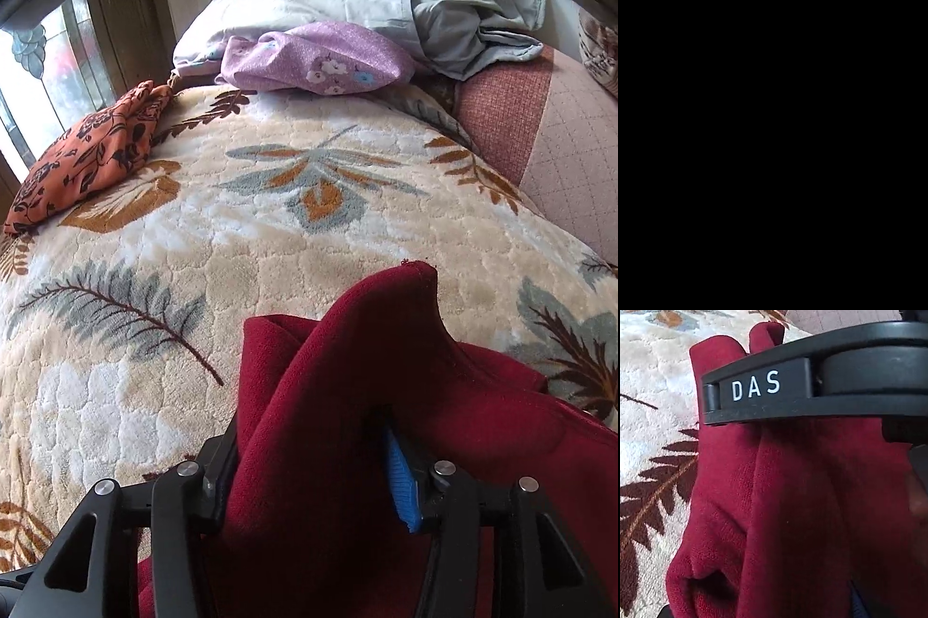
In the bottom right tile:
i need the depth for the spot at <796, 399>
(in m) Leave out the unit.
0.066

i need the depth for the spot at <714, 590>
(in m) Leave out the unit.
0.081

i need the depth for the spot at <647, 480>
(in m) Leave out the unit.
0.133

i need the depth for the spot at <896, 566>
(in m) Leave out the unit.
0.117

